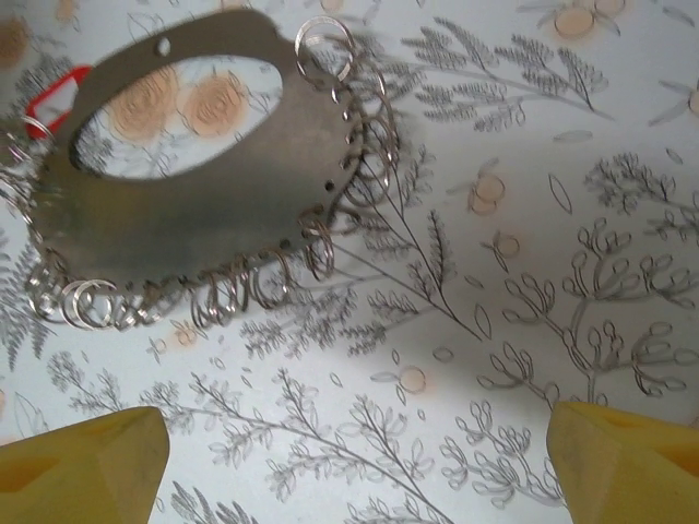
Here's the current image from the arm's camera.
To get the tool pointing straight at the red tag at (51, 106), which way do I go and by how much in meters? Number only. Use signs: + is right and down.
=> [-0.154, -0.053]
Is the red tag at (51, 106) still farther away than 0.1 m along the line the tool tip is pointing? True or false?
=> true
